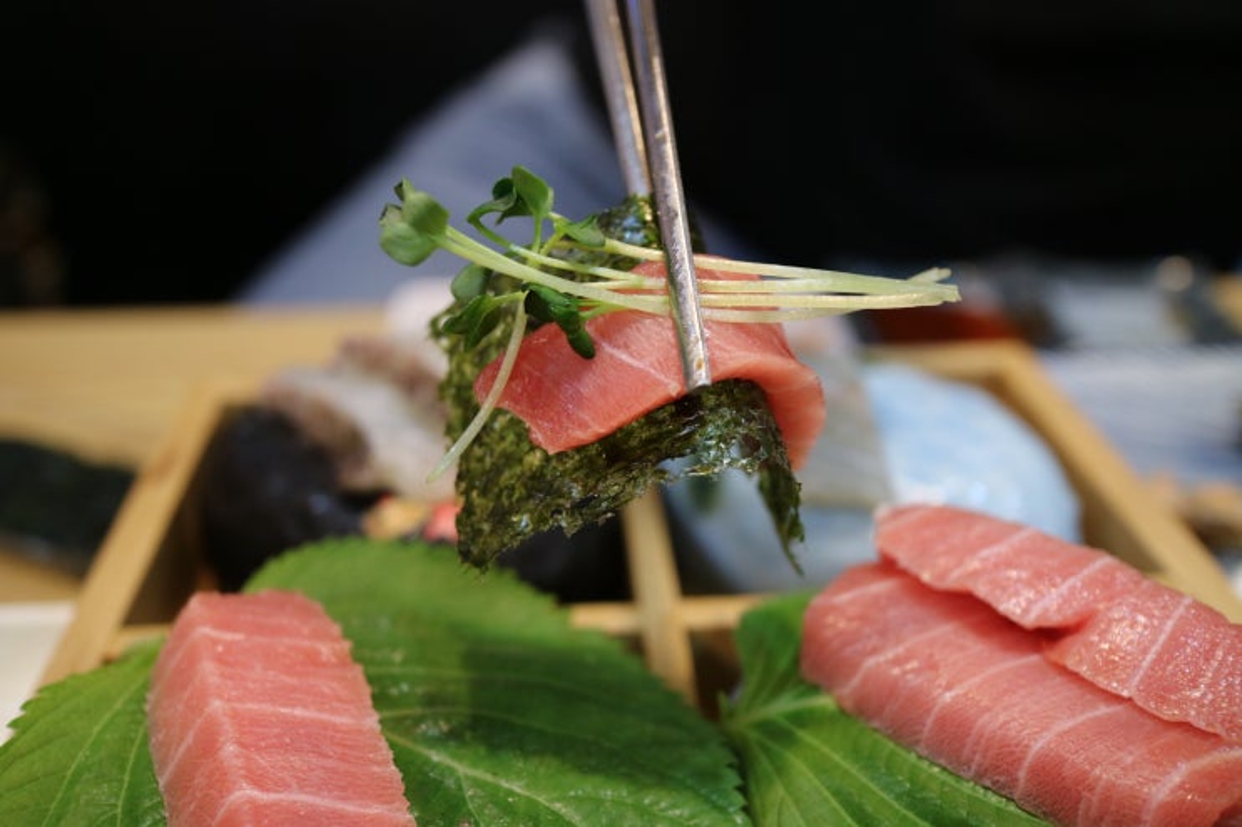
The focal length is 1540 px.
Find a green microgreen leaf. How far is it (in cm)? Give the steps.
Location: (560, 316)
Edge pixels: (530, 286), (594, 355)
Size in pixels = √((594 - 530)² + (355 - 286)²) = 94 px
Physical size ≈ 1.3 cm
Distance from the camera = focal length × physical size / size in pixels = 1540 × 1.3 / 94 = 21.3 cm
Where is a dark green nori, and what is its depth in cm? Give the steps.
Location: (612, 461)
Edge pixels: (458, 461), (776, 425)
Size in pixels = √((776 - 458)² + (461 - 425)²) = 320 px
Physical size ≈ 4.5 cm
Distance from the camera = focal length × physical size / size in pixels = 1540 × 4.5 / 320 = 21.7 cm
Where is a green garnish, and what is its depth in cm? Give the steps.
Location: (565, 303)
Edge pixels: (435, 338), (956, 298)
Size in pixels = √((956 - 435)² + (338 - 298)²) = 523 px
Physical size ≈ 7.5 cm
Distance from the camera = focal length × physical size / size in pixels = 1540 × 7.5 / 523 = 22.1 cm
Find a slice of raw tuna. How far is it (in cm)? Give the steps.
Location: (649, 378)
Edge pixels: (475, 385), (816, 375)
Size in pixels = √((816 - 475)² + (385 - 375)²) = 341 px
Physical size ≈ 4.9 cm
Distance from the camera = focal length × physical size / size in pixels = 1540 × 4.9 / 341 = 22.1 cm
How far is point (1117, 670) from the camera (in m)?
0.228
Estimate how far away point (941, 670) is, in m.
0.240
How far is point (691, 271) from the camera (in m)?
0.220
